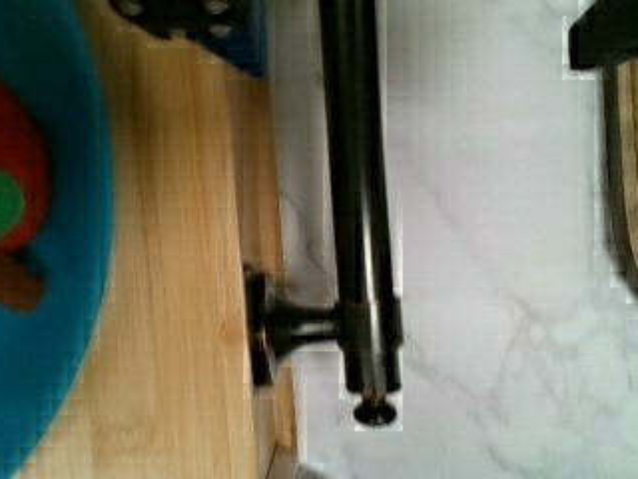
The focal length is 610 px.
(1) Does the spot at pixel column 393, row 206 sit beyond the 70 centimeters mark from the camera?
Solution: no
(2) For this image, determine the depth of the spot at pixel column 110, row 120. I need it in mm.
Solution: That's 191 millimeters.
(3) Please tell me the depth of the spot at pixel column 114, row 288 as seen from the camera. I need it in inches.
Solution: It's 7.6 inches away.
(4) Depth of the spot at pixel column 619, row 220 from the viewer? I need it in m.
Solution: That's 0.303 meters.
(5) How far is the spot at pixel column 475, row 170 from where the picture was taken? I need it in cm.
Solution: Looks like 31.4 centimeters.
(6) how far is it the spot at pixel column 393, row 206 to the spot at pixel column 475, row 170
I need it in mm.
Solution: About 44 millimeters apart.
